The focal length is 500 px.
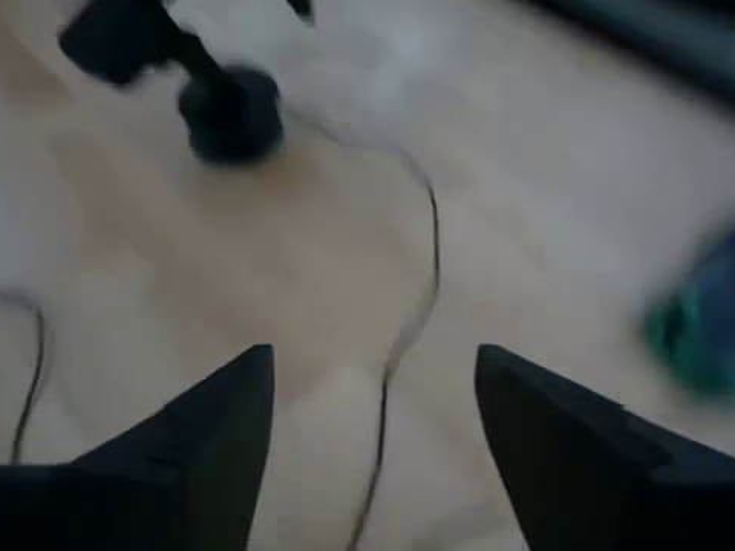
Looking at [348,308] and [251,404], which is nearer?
[251,404]

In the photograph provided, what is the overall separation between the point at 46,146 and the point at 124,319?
0.511 feet

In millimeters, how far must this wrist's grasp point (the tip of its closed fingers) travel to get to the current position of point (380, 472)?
158

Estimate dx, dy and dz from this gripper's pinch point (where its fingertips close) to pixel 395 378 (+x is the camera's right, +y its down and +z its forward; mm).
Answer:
(12, 37, 161)

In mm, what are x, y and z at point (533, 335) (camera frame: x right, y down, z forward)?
(93, 34, 288)

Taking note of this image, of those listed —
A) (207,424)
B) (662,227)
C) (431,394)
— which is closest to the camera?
(207,424)

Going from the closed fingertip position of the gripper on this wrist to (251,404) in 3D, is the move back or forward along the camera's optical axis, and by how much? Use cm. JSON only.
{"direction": "back", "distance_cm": 2.9}

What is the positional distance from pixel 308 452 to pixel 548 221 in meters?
0.208

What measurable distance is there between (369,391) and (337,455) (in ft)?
0.122

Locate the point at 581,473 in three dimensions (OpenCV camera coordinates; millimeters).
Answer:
(30, 28, 71)

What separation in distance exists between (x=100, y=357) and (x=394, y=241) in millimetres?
184

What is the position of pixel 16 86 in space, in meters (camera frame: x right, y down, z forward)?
(-0.268, -0.144, 0.357)

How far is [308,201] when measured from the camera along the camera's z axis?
1.063 feet

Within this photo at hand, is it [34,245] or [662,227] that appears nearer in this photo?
[34,245]

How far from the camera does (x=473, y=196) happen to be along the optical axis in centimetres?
33.5

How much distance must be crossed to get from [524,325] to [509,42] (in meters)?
0.254

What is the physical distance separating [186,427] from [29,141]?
0.363m

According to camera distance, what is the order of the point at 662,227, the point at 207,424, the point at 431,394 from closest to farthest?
the point at 207,424, the point at 431,394, the point at 662,227

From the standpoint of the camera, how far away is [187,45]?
0.272 metres

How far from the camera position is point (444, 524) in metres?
0.237

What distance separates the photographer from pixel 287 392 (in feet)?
0.860

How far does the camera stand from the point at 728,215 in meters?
0.341

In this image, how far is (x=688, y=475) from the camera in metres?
0.057

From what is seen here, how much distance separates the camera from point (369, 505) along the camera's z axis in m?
0.238

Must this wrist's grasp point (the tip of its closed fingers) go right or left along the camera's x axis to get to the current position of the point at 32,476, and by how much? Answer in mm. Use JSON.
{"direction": "left", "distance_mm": 26}

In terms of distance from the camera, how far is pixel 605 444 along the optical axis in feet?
0.216

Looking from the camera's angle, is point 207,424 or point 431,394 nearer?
point 207,424
